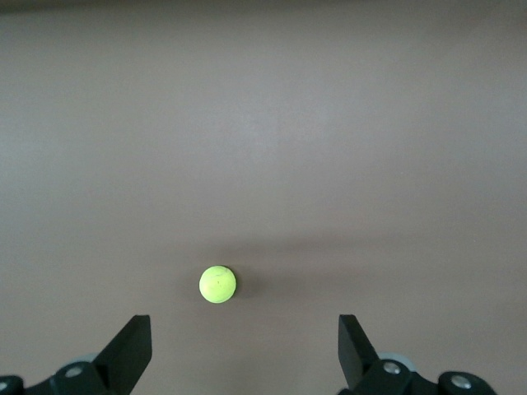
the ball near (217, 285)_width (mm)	67
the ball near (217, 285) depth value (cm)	56
